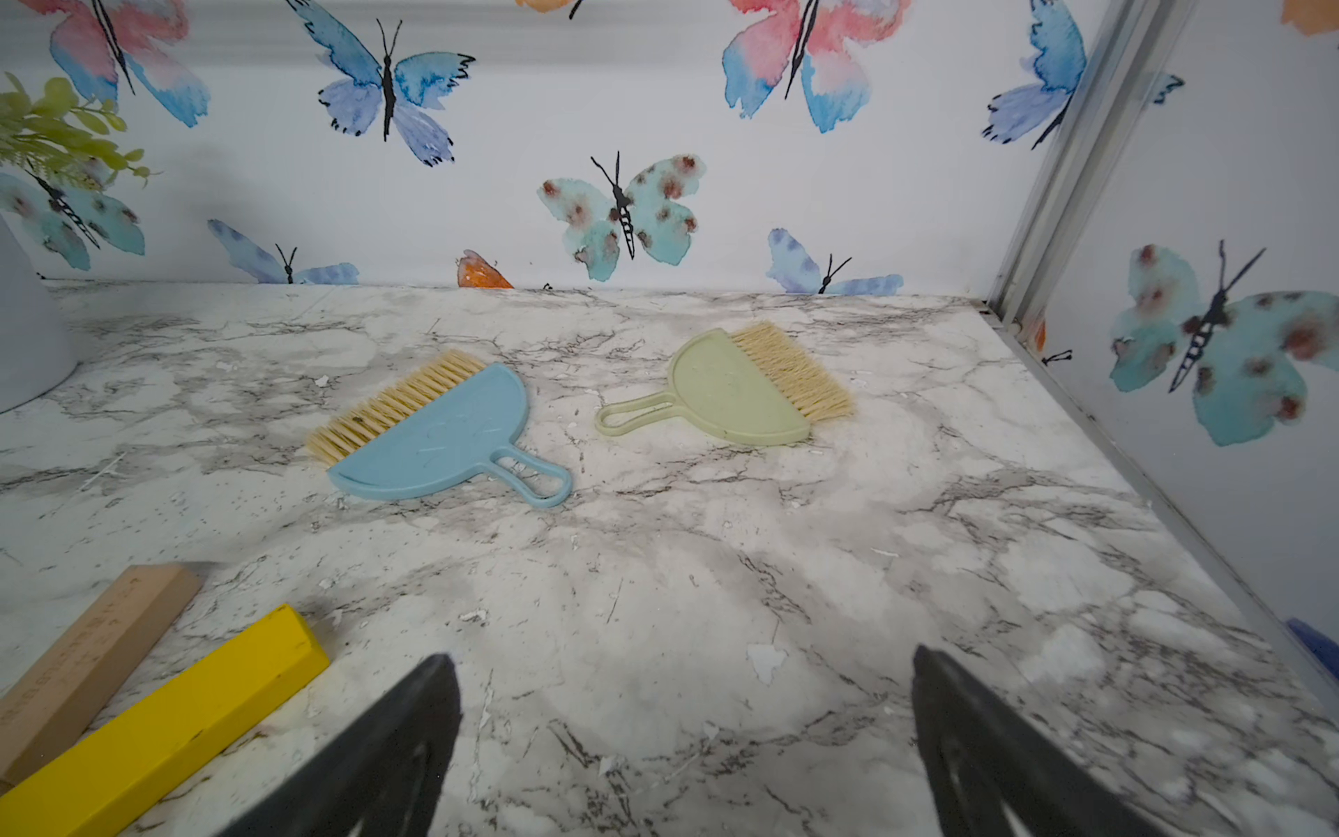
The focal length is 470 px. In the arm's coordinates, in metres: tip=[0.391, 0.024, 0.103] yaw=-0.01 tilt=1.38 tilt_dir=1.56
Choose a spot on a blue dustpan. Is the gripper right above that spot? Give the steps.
Blue dustpan: at (441, 435)
Where the gripper would land: (671, 831)
Error right in the image ≈ -0.142 m
Error up in the image ≈ 0.174 m
Image right, in the arm's axes = (cos(yaw), sin(yaw)) = (cos(-0.01), sin(-0.01)) = (1.000, -0.010)
Image up, in the arm's axes = (-sin(yaw), cos(yaw)) = (0.010, 1.000)
Move = error right × image right + error up × image up = -0.142 × (1.000, -0.010) + 0.174 × (0.010, 1.000) = (-0.140, 0.175) m
Target = tip + move = (0.391, 0.024) + (-0.140, 0.175) = (0.251, 0.199) m
Length of the move = √((-0.140)² + 0.175²) = 0.224 m
Lined up (within 0.02 m)? 0.224 ≥ 0.02, so no
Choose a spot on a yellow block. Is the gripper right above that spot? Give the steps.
Yellow block: at (165, 725)
Where the gripper would land: (671, 831)
Error right in the image ≈ -0.179 m
Error up in the image ≈ 0.023 m
Image right, in the arm's axes = (cos(yaw), sin(yaw)) = (cos(-0.01), sin(-0.01)) = (1.000, -0.010)
Image up, in the arm's axes = (-sin(yaw), cos(yaw)) = (0.010, 1.000)
Move = error right × image right + error up × image up = -0.179 × (1.000, -0.010) + 0.023 × (0.010, 1.000) = (-0.179, 0.025) m
Target = tip + move = (0.391, 0.024) + (-0.179, 0.025) = (0.212, 0.049) m
Length of the move = √((-0.179)² + 0.025²) = 0.181 m
Lined up (within 0.02 m)? 0.181 ≥ 0.02, so no
